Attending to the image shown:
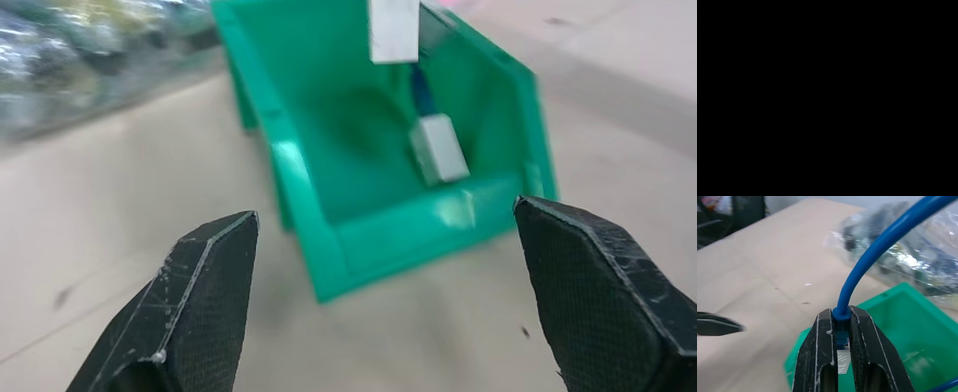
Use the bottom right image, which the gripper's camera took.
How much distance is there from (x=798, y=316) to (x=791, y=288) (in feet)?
0.247

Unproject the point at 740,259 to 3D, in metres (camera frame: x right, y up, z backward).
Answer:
(-0.248, 0.097, -0.466)

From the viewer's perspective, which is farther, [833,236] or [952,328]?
[833,236]

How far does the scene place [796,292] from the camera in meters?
0.332

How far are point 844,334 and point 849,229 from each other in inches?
14.48

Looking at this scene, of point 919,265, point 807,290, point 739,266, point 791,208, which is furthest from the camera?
point 791,208

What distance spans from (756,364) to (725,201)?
3.912ft

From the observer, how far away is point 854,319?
81mm

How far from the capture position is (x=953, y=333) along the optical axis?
0.492ft

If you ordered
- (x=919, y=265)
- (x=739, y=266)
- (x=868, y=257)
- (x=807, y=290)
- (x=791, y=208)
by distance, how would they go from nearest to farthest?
1. (x=868, y=257)
2. (x=919, y=265)
3. (x=807, y=290)
4. (x=739, y=266)
5. (x=791, y=208)

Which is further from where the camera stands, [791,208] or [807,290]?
[791,208]

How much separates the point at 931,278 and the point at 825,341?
19.9 cm

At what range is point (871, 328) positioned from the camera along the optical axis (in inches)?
2.83

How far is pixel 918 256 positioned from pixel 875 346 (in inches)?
8.76

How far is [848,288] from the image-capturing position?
75 mm

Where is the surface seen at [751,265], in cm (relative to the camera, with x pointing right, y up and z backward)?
(-20.1, 7.5, -43.4)

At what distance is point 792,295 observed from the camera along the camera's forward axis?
33.0 cm

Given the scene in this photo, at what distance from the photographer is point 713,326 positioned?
0.161m

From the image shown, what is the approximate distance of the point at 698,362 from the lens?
255mm

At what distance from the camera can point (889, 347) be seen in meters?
0.064

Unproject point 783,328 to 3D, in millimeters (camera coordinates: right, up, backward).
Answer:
(-73, -58, -277)

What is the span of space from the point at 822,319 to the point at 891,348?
33 mm

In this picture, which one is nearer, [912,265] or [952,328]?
[952,328]
